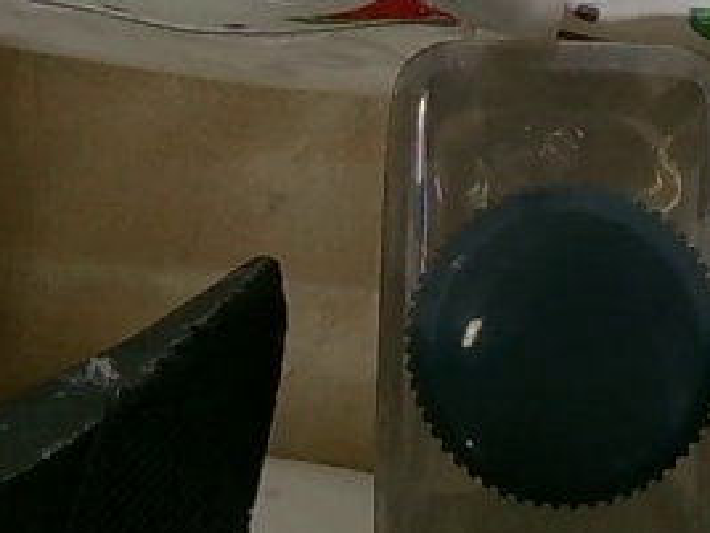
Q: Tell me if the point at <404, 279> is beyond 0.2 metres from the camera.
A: No
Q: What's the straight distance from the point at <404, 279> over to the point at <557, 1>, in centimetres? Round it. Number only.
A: 4
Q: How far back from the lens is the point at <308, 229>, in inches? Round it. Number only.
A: 12
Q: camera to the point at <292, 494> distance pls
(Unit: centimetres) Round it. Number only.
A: 25
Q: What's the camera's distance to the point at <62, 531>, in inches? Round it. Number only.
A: 3
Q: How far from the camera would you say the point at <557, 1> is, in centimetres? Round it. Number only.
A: 13
